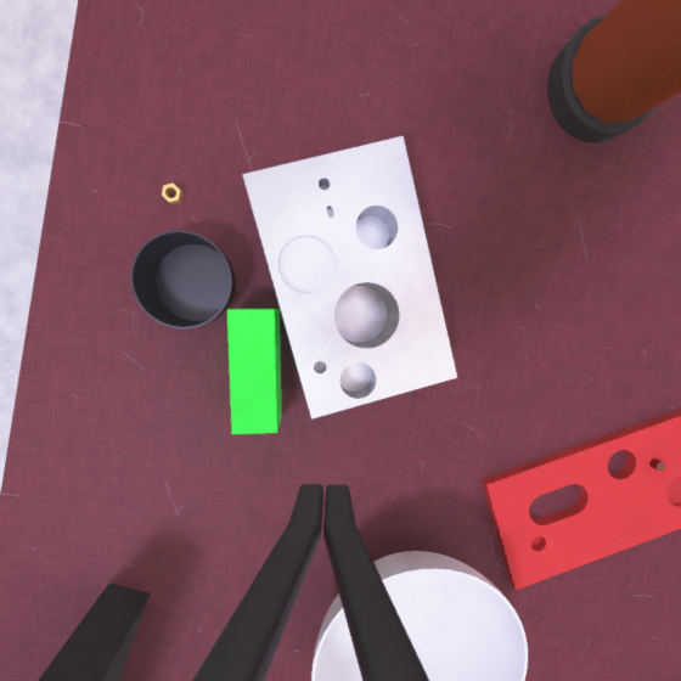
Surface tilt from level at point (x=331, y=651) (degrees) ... 54
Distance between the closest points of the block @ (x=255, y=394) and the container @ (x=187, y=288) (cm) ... 0.3
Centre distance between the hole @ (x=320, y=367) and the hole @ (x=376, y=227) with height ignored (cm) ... 10.8
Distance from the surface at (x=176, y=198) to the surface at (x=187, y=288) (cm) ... 7.0
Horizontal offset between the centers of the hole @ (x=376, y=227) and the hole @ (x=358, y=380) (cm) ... 11.1
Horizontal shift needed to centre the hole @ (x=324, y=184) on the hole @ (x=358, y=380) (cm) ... 14.1
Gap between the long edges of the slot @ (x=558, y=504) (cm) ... 3.1
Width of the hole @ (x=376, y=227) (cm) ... 3.1
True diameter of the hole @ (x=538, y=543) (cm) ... 1.5
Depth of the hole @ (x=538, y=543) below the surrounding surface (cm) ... 0.7
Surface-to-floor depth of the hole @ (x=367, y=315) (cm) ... 4.1
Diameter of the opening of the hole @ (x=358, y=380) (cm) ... 2.7
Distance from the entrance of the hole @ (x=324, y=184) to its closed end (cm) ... 1.4
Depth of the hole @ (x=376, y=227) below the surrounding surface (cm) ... 2.8
